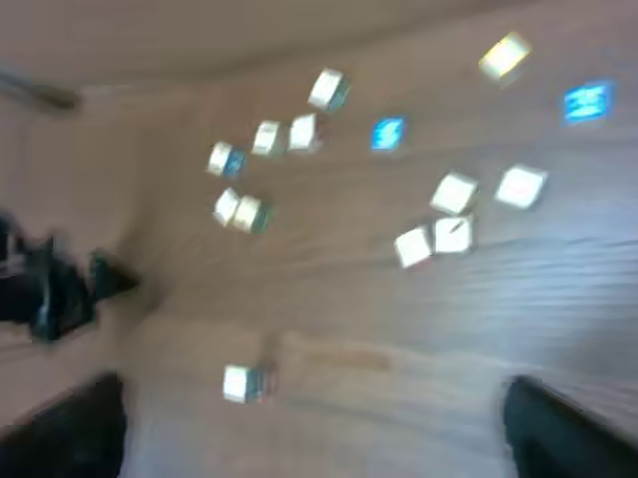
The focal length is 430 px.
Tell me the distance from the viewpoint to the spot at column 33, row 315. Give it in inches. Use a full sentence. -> The z-distance from the camera to the spot at column 33, row 315 is 19.7 inches.
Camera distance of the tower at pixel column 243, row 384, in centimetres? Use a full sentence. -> The tower at pixel column 243, row 384 lies at roughly 50.5 centimetres from the camera.
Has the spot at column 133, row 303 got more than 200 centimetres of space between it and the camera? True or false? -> false
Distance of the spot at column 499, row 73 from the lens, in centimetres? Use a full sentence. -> The spot at column 499, row 73 sits 42.1 centimetres from the camera.
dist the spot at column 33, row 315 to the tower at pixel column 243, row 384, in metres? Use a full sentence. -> The real-world distance between the spot at column 33, row 315 and the tower at pixel column 243, row 384 is approximately 0.256 metres.
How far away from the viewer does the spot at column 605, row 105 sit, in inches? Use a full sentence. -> From where the picture was taken, the spot at column 605, row 105 is about 14.5 inches away.
